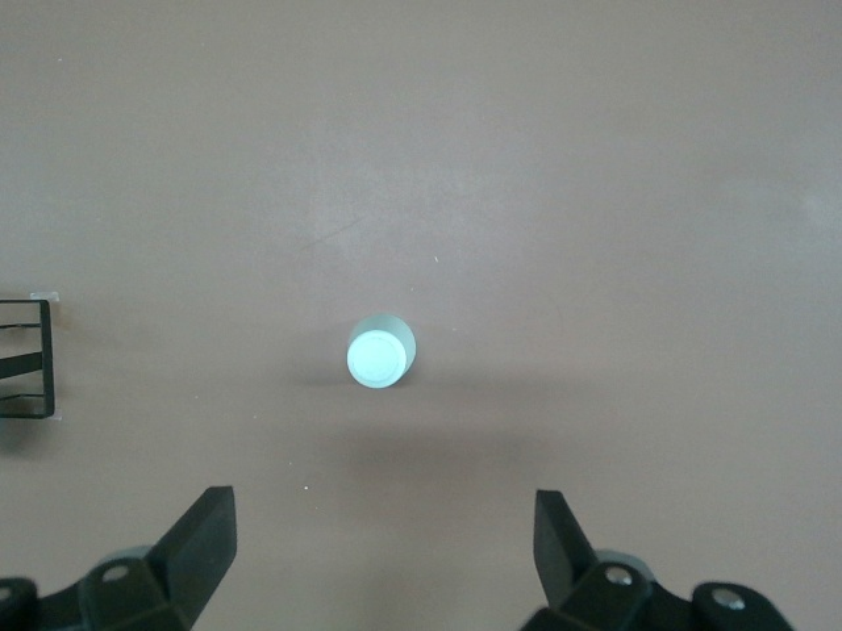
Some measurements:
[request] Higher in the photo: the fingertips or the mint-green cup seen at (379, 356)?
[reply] the mint-green cup seen at (379, 356)
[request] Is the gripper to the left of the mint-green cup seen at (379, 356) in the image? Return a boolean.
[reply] false
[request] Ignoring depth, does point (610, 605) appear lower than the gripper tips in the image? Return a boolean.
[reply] true
